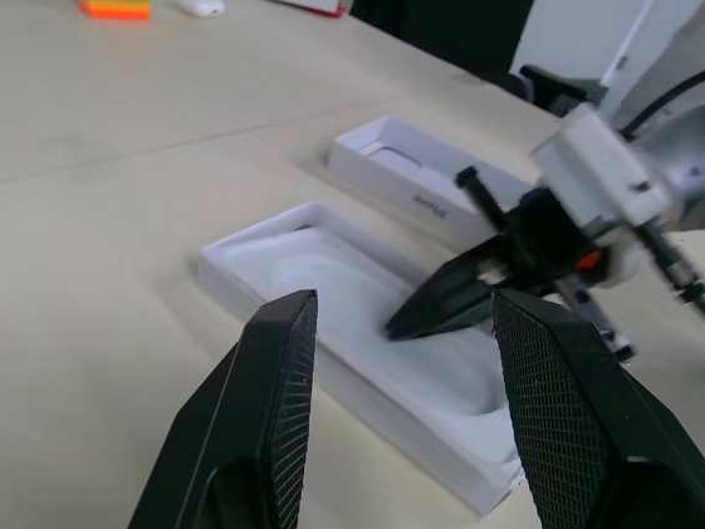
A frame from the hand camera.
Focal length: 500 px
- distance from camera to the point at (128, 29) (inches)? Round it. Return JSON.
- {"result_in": 19}
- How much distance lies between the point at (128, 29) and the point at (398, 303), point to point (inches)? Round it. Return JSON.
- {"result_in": 16}
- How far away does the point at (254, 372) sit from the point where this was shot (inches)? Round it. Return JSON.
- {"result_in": 3}
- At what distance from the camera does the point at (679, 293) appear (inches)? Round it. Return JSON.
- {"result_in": 7}
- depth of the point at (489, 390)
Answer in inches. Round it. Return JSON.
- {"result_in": 9}
